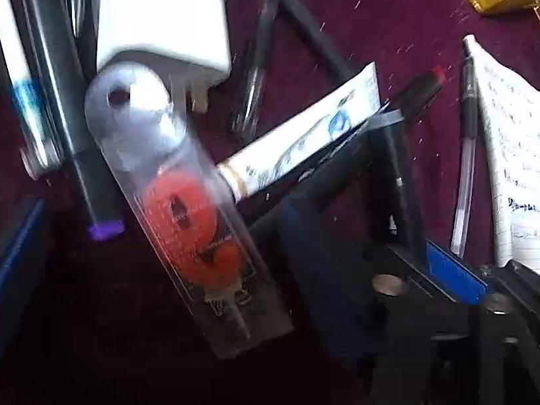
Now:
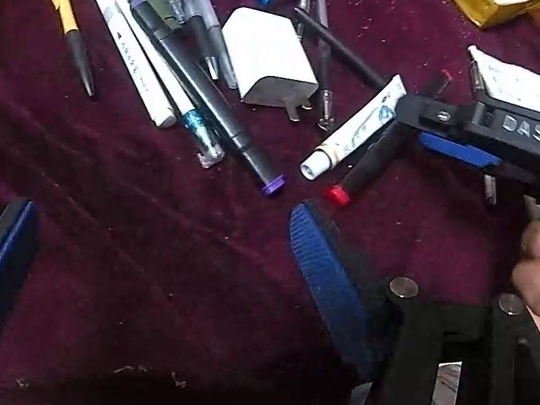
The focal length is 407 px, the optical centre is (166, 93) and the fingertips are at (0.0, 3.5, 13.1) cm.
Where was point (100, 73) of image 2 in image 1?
out of view
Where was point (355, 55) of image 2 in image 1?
[312, 20]
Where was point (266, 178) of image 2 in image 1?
[96, 214]
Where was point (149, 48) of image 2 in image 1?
out of view
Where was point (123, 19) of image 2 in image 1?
out of view
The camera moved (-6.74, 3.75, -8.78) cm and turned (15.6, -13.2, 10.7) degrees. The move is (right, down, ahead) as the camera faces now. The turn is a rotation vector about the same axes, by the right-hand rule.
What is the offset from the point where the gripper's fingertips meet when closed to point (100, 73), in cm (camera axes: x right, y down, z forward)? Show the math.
In image 1: out of view, so can't triangulate
Estimated depth ≈ 24.9 cm
Right of the camera = (x − centre x) × depth / focal length = (100 − 166) × 24.9 / 407 = -4.0 cm
Down from the camera = (y − centre y) × depth / focal length = (73 − 93) × 24.9 / 407 = -1.2 cm
Offset = (right, down, depth) − fingertips = (-4.0, -1.2, 24.9) − (0.0, 3.5, 13.1) = (-4.0, -4.7, 11.8) cm
Between the fingers? no
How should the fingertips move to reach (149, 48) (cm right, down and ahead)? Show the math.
In image 1: out of view, so can't triangulate
Estimated depth ≈ 25.5 cm
Right of the camera = (x − centre x) × depth / focal length = (149 − 166) × 25.5 / 407 = -1.1 cm
Down from the camera = (y − centre y) × depth / focal length = (48 − 93) × 25.5 / 407 = -2.8 cm
Offset = (right, down, depth) − fingertips = (-1.1, -2.8, 25.5) − (0.0, 3.5, 13.1) = (-1.1, -6.3, 12.4) cm
Between the fingers? no
